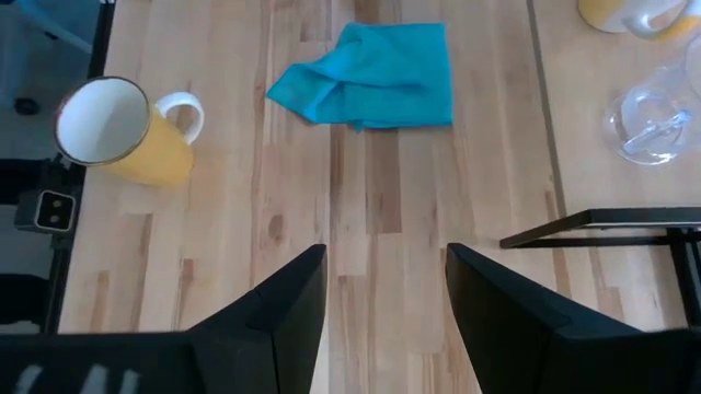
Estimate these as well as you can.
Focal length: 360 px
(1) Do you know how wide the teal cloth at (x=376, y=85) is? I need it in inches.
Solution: It measures about 5.4 in.
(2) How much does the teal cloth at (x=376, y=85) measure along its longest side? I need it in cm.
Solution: 22.1 cm or so.
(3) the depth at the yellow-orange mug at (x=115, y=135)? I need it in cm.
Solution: About 37.5 cm from the camera.
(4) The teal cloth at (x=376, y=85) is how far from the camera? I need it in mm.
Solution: Its depth is about 456 mm.
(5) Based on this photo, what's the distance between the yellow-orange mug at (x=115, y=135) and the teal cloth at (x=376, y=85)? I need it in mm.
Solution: It comes to 303 mm.
